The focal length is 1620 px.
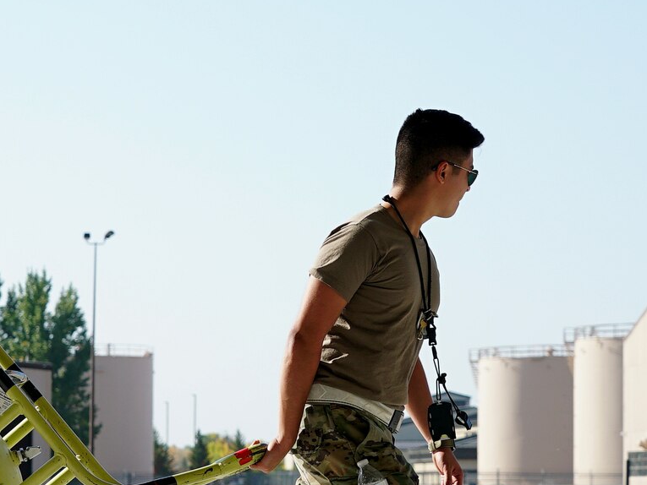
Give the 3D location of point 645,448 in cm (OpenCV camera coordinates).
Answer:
(1201, 768, 6047)

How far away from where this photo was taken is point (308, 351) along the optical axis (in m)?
4.75

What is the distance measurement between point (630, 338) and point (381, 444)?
196ft

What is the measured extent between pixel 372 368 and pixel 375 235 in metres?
0.41

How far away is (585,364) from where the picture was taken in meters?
71.7

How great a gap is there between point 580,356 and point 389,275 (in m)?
68.3

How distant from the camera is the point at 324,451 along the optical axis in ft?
15.6

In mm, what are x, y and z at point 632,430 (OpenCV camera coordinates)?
(12070, 7367, 63460)

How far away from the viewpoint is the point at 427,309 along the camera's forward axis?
5.07 metres

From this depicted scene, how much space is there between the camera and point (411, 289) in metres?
4.96

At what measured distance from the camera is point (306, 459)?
4778 millimetres

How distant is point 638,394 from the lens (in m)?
61.9

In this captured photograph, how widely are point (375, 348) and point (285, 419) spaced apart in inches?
15.1

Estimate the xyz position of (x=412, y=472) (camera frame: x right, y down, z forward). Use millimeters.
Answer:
(261, 677, 4742)

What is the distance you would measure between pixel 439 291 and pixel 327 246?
1.49 feet

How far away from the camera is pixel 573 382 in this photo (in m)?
79.7

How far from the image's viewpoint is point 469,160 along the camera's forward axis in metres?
5.12
